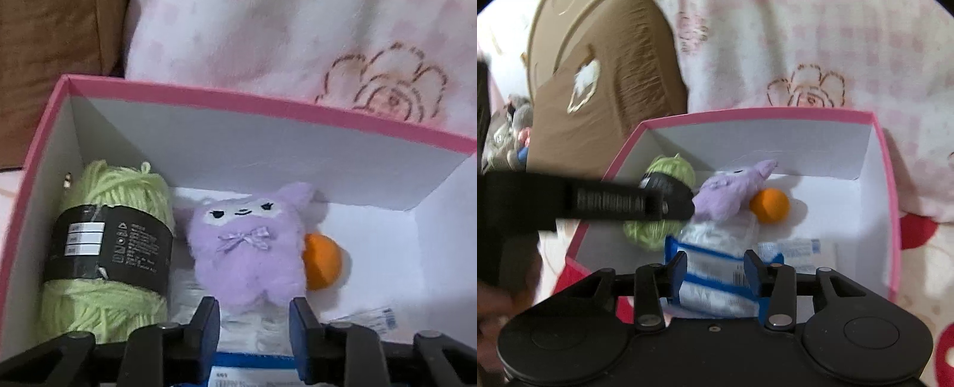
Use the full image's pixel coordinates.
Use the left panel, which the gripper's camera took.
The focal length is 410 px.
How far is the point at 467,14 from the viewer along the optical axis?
0.751 feet

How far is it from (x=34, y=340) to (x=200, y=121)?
16.0 cm

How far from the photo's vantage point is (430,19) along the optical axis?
0.236 meters

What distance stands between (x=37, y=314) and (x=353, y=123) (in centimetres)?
21.6

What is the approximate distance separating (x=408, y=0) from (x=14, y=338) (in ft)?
0.982

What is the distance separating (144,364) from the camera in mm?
80

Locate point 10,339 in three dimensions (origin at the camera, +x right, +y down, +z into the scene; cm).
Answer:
(-10.5, 6.5, 15.7)

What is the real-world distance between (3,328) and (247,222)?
0.150m

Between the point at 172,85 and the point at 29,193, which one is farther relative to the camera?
the point at 172,85

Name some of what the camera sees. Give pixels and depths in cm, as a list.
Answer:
- pink cardboard box (460, 239): 27.0 cm

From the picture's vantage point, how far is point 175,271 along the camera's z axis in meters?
0.252

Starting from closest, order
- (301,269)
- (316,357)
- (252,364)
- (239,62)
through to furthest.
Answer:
(316,357)
(252,364)
(301,269)
(239,62)

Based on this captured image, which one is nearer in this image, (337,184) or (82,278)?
(82,278)

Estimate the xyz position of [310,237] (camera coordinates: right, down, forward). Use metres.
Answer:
(0.049, 0.030, 0.272)

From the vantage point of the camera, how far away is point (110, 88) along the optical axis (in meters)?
0.219

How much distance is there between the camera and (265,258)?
224mm

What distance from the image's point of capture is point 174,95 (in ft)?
0.741

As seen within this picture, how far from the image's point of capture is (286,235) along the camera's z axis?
9.40 inches
